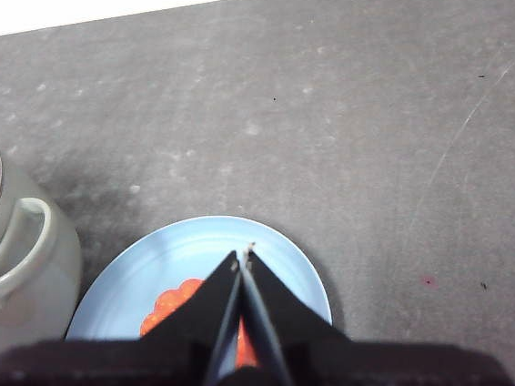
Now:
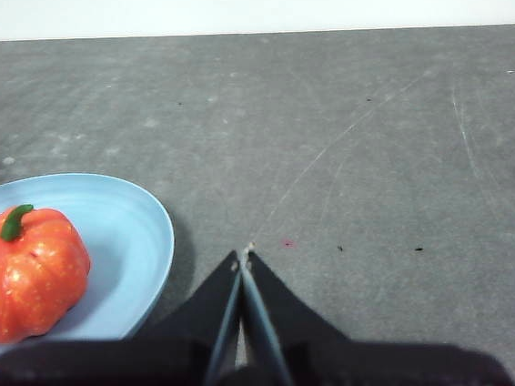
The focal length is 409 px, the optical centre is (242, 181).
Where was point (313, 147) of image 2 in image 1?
[431, 151]
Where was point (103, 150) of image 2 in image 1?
[217, 169]
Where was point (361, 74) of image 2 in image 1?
[467, 36]
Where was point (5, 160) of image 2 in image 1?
[131, 188]
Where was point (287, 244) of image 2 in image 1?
[427, 282]
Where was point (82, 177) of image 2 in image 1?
[217, 218]
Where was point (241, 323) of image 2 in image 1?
on the gripper
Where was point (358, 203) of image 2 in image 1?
[493, 227]
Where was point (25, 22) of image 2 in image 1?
[89, 1]
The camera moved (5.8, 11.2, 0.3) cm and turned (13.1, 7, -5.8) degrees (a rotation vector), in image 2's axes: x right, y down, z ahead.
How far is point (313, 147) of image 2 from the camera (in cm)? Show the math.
In image 1: (431, 151)
Lens distortion: small
Corrected for the turn = (431, 151) rotated by (-13.1, -7, 5.8) degrees = (373, 261)
Shift in y = 261 - 147 = 114 px
Pixels from centre = 261 - 181 = 80 px
Depth = (focal length * move down - pixels from centre * move ahead) / shift = (409 * 11.2 - 80 * 0.3) / 114 = (4580.8 - 24) / 114 = 4556.8 / 114 = 40.0 cm
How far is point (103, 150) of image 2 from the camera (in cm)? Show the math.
In image 1: (217, 169)
Lens distortion: small
Corrected for the turn = (217, 169) rotated by (-13.1, -7, 5.8) degrees = (162, 259)
Shift in y = 259 - 150 = 109 px
Pixels from centre = 259 - 181 = 78 px
Depth = (focal length * move down - pixels from centre * move ahead) / shift = (409 * 11.2 - 78 * 0.3) / 109 = (4580.8 - 23.4) / 109 = 4557.4 / 109 = 41.8 cm
